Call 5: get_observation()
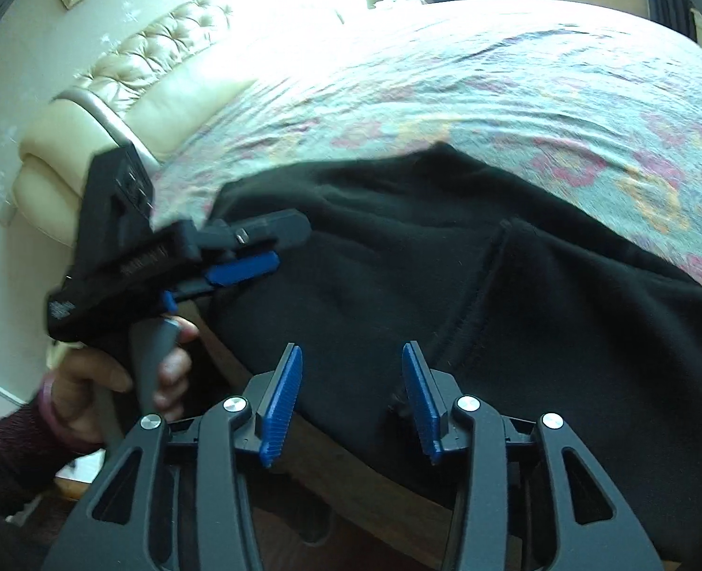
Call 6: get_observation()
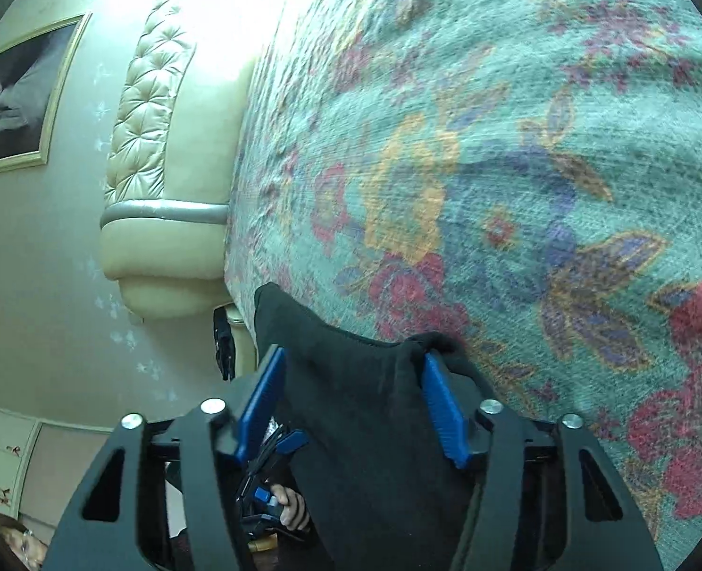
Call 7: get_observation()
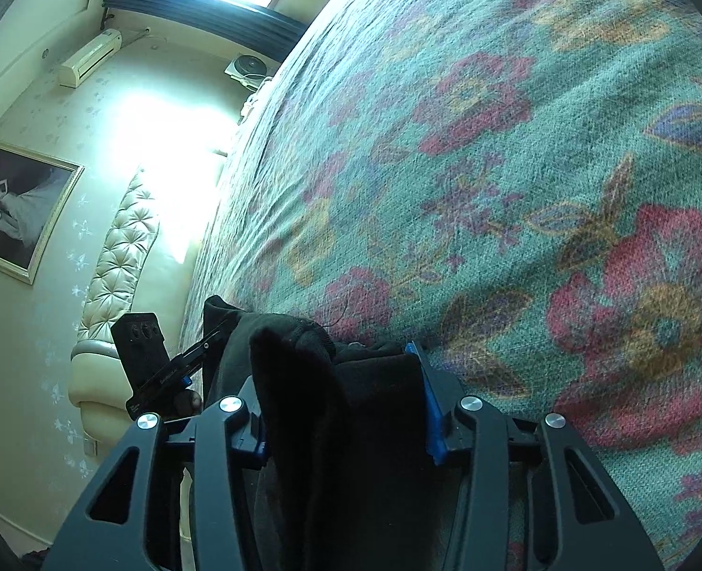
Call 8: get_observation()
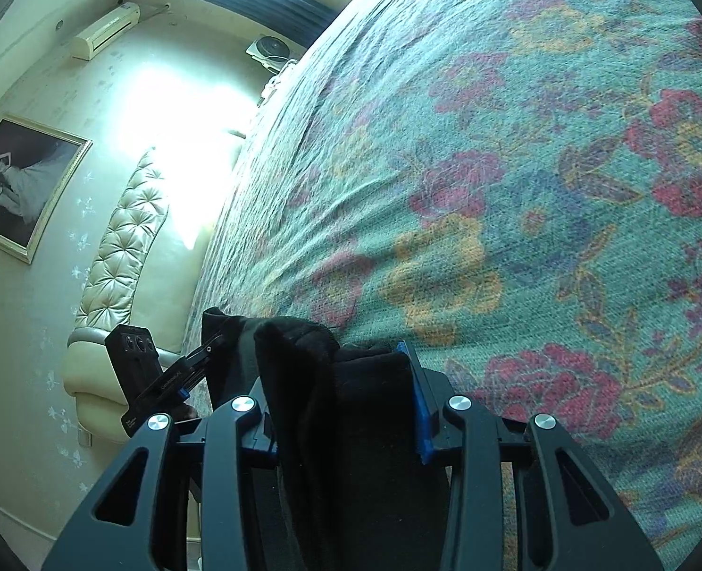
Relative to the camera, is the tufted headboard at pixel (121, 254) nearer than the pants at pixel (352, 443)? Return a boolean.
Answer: false
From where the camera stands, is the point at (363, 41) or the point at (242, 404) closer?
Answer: the point at (242, 404)
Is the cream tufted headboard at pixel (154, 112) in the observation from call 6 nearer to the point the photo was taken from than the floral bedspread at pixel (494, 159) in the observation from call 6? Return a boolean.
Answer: false
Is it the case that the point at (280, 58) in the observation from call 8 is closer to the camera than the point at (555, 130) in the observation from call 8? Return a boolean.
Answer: false
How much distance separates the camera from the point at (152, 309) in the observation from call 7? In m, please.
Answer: about 1.101 m
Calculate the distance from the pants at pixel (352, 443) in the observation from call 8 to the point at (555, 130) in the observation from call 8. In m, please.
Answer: about 0.168 m
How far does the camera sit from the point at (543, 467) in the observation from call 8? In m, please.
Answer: about 0.049 m
